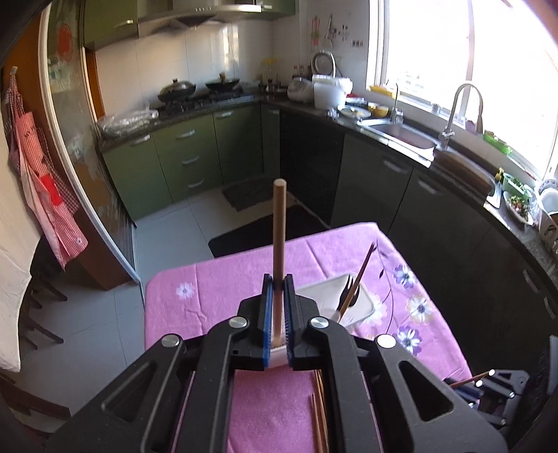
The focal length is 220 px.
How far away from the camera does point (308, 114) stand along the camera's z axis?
3.674ft

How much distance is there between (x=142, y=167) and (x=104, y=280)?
0.855 metres

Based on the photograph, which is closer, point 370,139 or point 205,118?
point 370,139

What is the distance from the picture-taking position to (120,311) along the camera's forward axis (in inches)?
41.12

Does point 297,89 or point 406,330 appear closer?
point 406,330

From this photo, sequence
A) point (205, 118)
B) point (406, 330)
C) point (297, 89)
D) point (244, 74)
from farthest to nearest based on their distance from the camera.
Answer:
point (244, 74) → point (205, 118) → point (297, 89) → point (406, 330)

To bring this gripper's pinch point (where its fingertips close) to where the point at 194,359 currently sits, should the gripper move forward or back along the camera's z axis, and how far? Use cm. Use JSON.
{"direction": "back", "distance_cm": 7.0}

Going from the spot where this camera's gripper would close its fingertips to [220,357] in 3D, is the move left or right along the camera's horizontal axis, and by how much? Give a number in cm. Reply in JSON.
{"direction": "left", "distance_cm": 1.7}

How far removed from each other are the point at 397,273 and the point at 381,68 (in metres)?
1.543

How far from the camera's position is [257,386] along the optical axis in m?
0.278

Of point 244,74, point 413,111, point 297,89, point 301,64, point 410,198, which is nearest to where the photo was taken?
point 410,198

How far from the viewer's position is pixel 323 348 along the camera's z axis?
68mm

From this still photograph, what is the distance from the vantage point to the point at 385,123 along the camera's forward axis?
3.358 feet

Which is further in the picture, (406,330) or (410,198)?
(410,198)

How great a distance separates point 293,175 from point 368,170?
722 mm

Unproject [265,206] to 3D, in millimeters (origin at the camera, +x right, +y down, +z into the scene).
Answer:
(-88, -185, 1746)

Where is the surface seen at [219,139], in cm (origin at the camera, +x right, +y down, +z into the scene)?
(-44.6, -69.7, 154.1)

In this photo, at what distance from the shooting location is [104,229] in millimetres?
880

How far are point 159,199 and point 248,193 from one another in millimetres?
767

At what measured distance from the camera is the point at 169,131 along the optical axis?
1.273 metres

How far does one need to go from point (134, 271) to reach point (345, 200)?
139.0 cm

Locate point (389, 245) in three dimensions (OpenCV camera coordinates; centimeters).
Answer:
(28.6, 4.1, 48.7)

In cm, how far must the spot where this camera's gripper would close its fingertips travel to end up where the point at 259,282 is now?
30.8

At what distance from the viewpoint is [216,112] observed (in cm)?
137.3

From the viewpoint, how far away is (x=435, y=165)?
2.174 feet

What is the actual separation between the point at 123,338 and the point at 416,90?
2.474m

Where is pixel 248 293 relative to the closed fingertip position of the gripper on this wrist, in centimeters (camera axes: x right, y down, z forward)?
(-5.5, 9.4, 27.6)
